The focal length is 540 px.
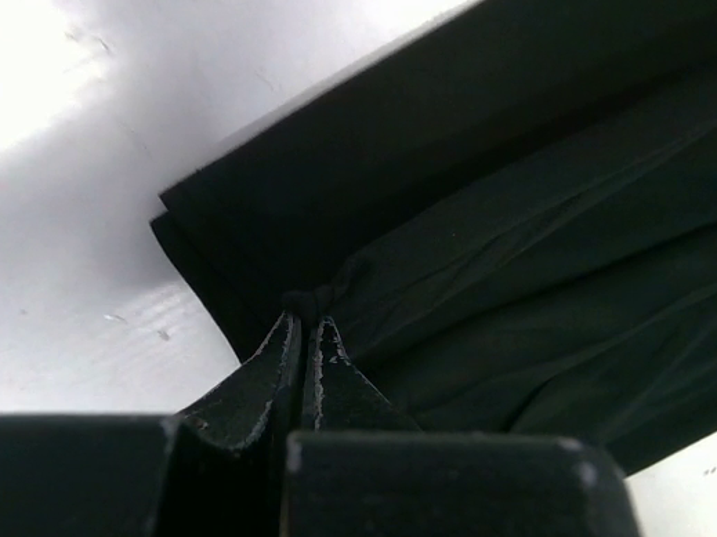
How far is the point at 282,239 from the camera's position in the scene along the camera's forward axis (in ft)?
0.575

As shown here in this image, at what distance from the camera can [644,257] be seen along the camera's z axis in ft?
0.752

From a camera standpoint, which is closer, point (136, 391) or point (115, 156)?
point (115, 156)

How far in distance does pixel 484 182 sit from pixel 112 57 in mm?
124

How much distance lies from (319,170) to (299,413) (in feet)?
0.329

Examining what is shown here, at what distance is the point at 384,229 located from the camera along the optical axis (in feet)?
0.611

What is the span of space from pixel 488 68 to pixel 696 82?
3.49 inches

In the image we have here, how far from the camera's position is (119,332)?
6.70 inches

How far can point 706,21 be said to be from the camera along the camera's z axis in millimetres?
195

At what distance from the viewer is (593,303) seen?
0.224 m

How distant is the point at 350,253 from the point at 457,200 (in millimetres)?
42

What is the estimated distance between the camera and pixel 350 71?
0.535ft

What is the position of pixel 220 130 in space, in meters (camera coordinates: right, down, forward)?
(-0.041, -0.041, 0.157)

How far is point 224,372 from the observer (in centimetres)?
18.9

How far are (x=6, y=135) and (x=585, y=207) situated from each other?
193 mm

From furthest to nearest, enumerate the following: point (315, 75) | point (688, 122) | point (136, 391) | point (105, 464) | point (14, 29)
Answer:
point (688, 122), point (136, 391), point (315, 75), point (14, 29), point (105, 464)

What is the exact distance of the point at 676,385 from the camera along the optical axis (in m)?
0.263

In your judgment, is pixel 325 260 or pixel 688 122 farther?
pixel 688 122

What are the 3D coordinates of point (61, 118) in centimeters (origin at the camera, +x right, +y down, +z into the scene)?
(-8.0, -4.1, 14.1)

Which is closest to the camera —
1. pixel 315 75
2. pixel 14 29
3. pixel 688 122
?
pixel 14 29

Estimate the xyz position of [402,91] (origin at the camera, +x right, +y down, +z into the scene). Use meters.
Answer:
(0.014, -0.055, 0.168)

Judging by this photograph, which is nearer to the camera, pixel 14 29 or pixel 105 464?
pixel 105 464

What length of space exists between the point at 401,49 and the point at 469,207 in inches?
2.30
